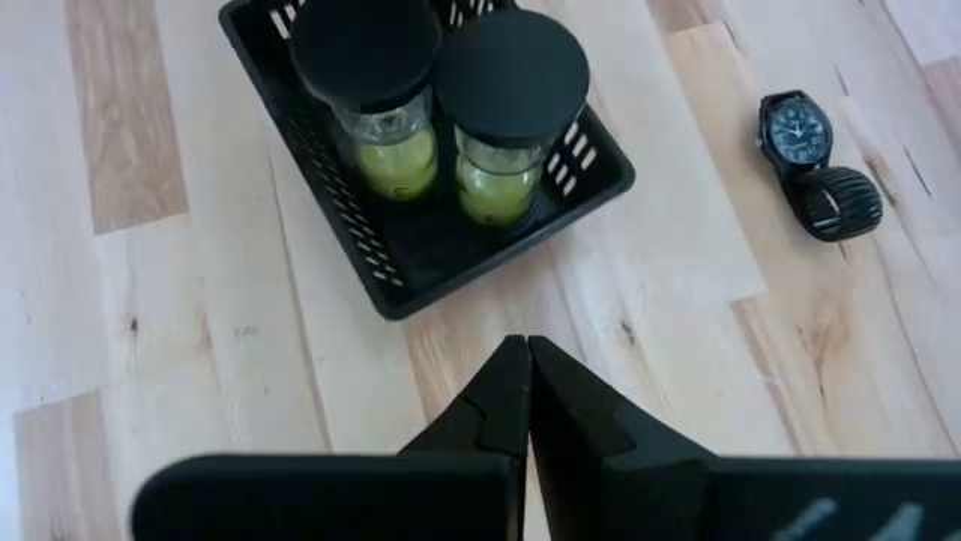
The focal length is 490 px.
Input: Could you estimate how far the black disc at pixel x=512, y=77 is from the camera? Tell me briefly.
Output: The depth of the black disc at pixel x=512, y=77 is 6.0 in.
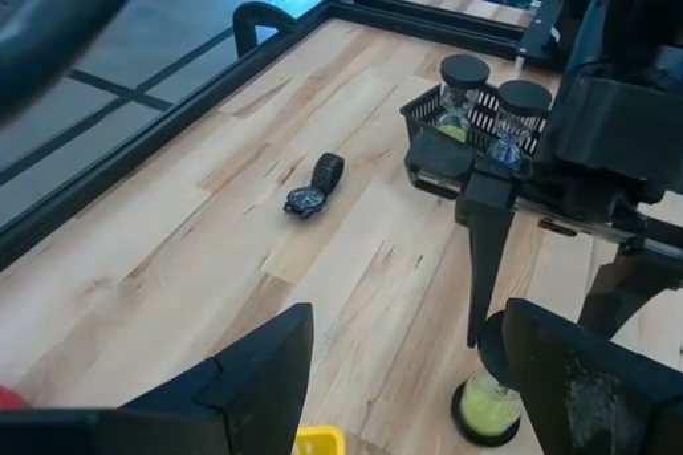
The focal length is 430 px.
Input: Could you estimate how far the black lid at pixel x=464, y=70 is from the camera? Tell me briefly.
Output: The depth of the black lid at pixel x=464, y=70 is 15.5 in.
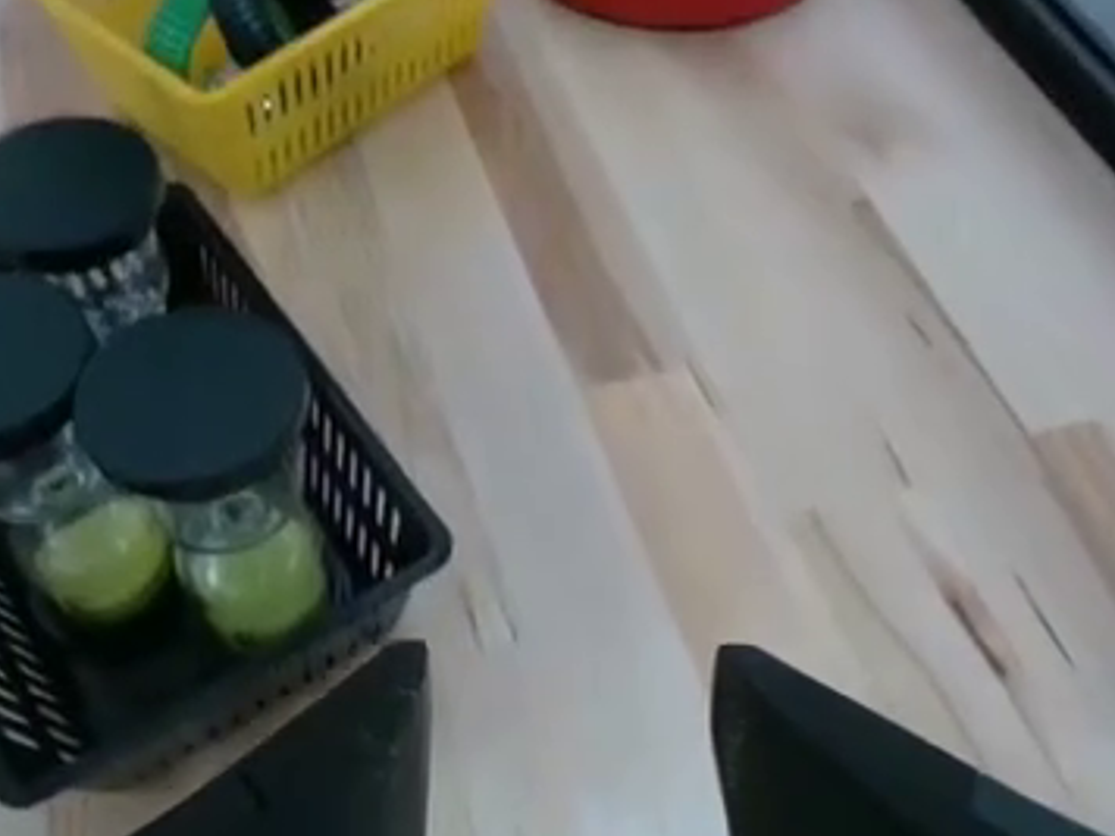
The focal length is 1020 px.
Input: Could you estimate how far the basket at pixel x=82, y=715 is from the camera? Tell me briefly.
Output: The depth of the basket at pixel x=82, y=715 is 10.8 in.
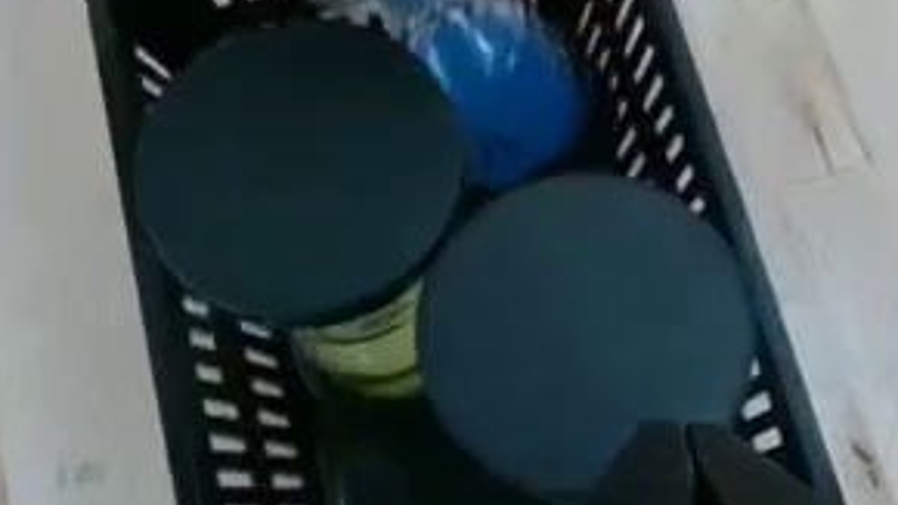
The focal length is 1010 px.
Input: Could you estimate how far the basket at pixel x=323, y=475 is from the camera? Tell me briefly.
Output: The depth of the basket at pixel x=323, y=475 is 9.1 in.
